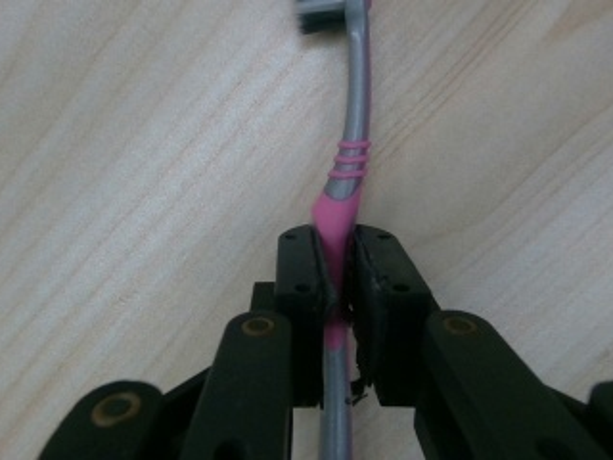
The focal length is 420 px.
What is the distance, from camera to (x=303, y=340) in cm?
7.4

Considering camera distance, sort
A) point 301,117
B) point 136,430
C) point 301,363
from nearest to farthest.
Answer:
point 136,430
point 301,363
point 301,117

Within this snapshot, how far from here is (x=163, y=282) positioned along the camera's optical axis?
0.115m

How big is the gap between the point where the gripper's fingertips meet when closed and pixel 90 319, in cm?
7.1

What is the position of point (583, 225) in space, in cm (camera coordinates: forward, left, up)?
(11.0, -7.3, 0.1)

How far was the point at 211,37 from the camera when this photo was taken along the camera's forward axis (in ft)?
0.348

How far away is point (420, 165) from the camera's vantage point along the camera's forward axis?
0.357 ft

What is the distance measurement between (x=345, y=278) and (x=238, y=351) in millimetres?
37

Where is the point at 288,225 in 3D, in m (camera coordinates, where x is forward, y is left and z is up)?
(0.112, 0.005, 0.001)

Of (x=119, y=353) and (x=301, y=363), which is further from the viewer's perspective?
(x=119, y=353)

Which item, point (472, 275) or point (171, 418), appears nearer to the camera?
point (171, 418)

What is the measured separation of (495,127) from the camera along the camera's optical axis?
10.7 centimetres

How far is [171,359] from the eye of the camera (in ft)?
0.386

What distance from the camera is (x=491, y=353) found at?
62 mm

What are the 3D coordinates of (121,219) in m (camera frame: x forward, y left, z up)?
(0.113, 0.050, 0.003)

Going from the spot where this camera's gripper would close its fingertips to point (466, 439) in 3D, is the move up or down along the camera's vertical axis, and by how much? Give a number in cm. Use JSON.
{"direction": "down", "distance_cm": 1.9}

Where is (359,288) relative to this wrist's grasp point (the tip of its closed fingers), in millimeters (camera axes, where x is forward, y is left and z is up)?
(-28, -3, -4)

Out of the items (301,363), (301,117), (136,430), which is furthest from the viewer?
(301,117)

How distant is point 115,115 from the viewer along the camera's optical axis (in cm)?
10.9

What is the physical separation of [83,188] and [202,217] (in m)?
0.033

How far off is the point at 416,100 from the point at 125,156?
78 millimetres

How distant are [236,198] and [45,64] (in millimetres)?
61

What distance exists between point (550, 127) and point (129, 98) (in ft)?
0.359

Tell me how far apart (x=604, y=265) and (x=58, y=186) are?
148 mm

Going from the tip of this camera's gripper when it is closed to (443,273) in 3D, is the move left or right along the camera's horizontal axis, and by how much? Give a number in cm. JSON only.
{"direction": "right", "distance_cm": 2.9}

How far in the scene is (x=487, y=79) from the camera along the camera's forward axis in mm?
106

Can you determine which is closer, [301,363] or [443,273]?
[301,363]
